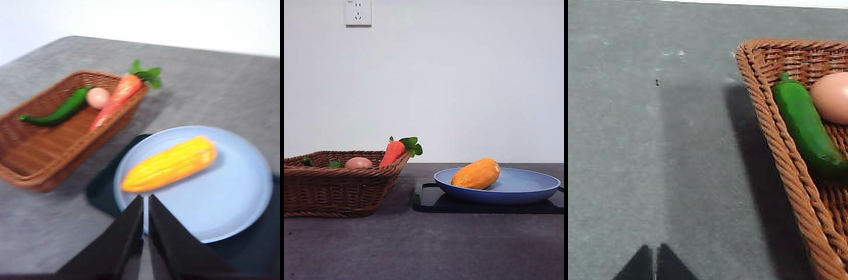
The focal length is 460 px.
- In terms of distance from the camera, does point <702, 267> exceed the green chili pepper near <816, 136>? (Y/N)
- N.
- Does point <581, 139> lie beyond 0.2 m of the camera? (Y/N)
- Y.
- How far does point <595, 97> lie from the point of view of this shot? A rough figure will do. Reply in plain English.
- Somewhere near 0.43 m.
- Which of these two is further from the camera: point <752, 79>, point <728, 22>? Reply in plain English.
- That would be point <728, 22>.
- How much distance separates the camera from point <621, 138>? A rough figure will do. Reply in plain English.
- The depth is 0.38 m.
